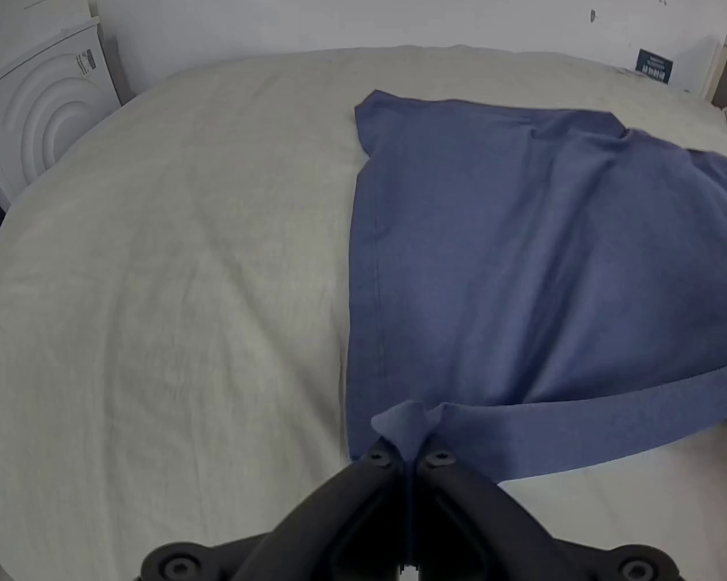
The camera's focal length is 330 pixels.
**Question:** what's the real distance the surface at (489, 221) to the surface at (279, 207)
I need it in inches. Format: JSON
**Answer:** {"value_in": 6.9}

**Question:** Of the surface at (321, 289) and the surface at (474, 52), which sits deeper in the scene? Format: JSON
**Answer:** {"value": "surface at (474, 52)"}

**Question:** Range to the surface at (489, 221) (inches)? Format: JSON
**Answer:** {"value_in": 9.0}

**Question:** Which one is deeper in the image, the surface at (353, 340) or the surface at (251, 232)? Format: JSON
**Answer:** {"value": "surface at (251, 232)"}

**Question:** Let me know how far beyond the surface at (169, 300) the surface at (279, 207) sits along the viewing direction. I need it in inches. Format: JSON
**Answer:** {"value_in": 2.0}

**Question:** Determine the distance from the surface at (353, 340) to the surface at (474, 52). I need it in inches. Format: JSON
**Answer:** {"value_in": 34.0}

